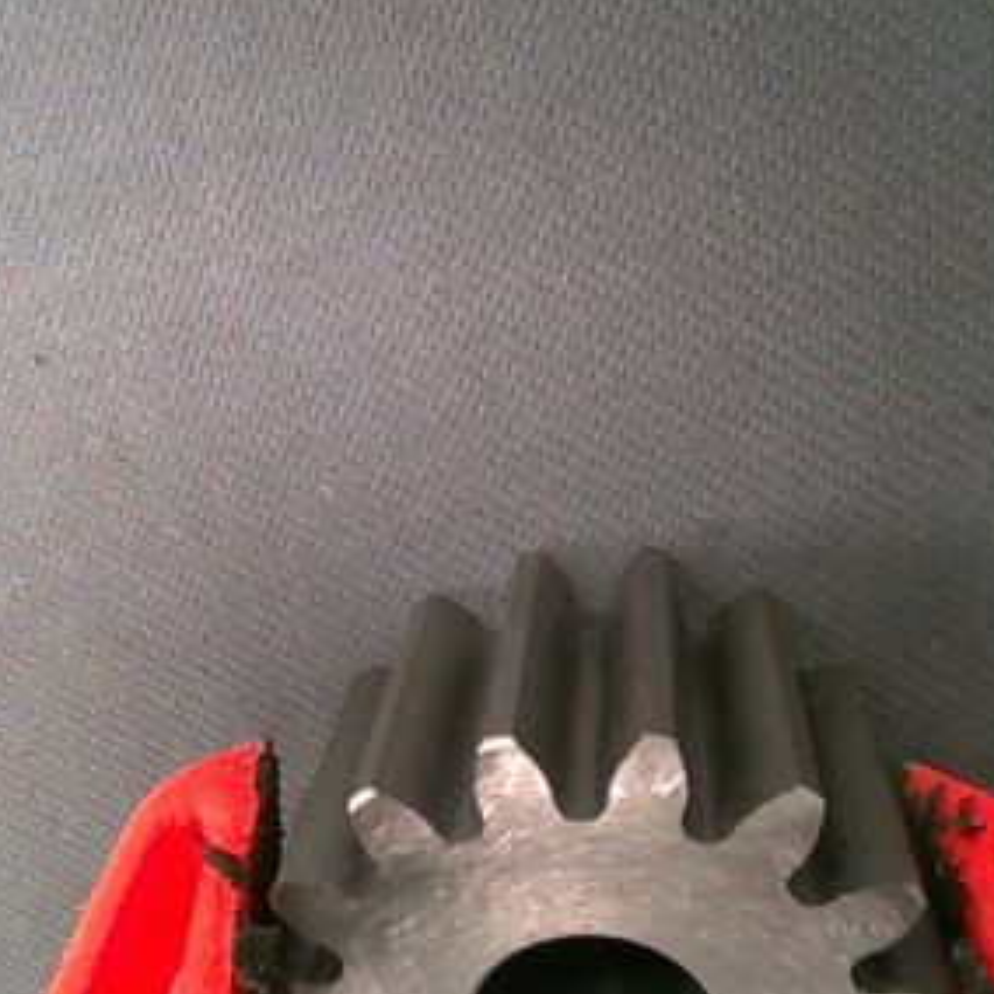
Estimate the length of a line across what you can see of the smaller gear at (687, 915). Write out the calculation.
Physical size ≈ 3.5 cm
Opposite edges: (304, 935), (923, 904)
Apparent size = sqrt((923 - 304)^2 + (935 - 904)^2) = 620 px
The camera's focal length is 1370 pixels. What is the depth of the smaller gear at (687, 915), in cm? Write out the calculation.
Distance = focal length * physical size / apparent size = 1370 * 3.5 / 620 = 7.7 cm
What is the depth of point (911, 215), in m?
0.087
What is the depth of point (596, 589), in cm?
10.0
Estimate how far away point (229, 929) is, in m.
0.075
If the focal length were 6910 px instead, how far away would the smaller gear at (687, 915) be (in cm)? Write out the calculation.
Distance = focal length * physical size / apparent size = 6910 * 3.5 / 620 = 39.0 cm
